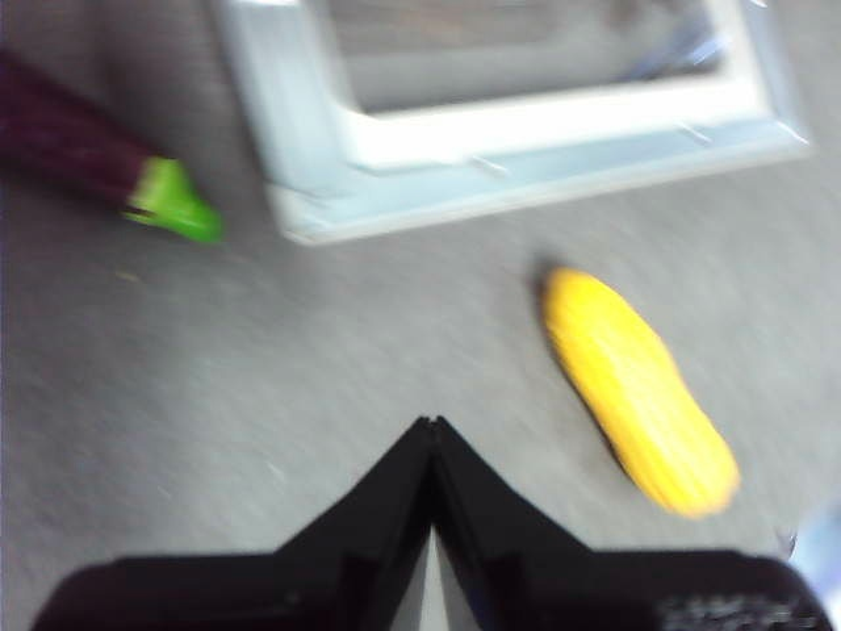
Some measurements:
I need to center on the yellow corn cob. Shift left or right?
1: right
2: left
1

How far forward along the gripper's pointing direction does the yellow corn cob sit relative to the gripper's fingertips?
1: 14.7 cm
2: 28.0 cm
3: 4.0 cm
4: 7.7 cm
1

